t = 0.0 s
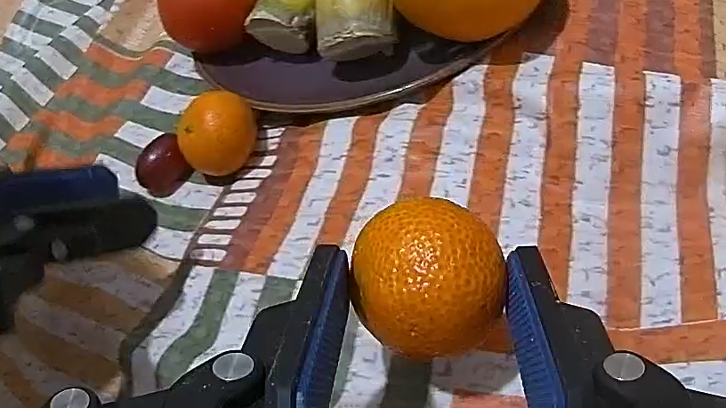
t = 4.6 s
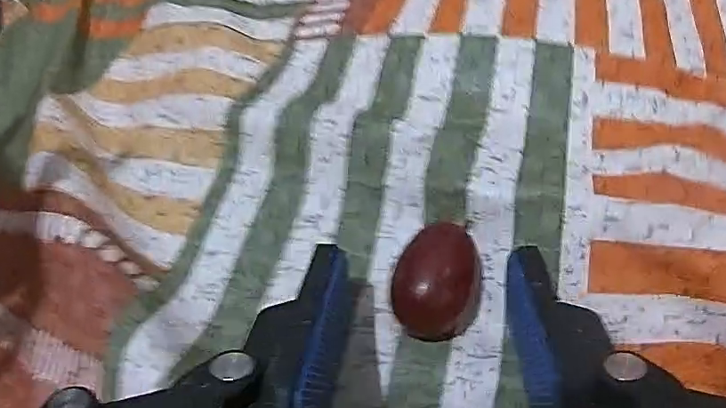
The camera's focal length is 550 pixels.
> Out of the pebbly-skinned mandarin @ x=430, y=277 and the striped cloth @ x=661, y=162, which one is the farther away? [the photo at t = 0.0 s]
The striped cloth.
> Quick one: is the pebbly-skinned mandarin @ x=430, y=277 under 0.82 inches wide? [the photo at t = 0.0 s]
No.
